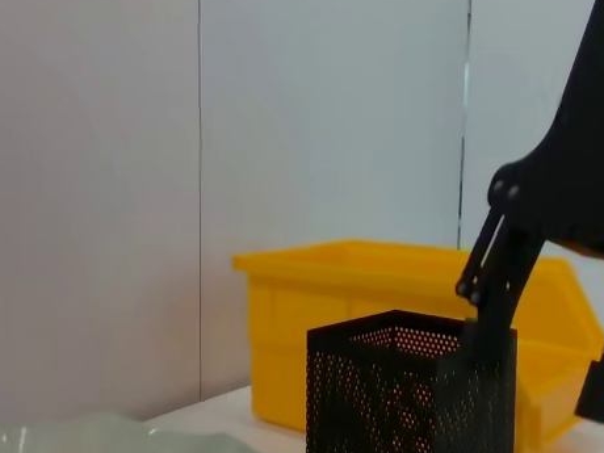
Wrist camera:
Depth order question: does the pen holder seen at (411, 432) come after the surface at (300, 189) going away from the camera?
no
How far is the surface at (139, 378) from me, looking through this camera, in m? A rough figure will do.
0.57m
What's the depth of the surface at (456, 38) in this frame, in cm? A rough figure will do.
87cm
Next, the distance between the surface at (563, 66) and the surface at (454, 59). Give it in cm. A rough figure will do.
11cm
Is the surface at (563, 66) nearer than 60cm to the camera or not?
no
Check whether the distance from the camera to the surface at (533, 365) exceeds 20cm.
yes
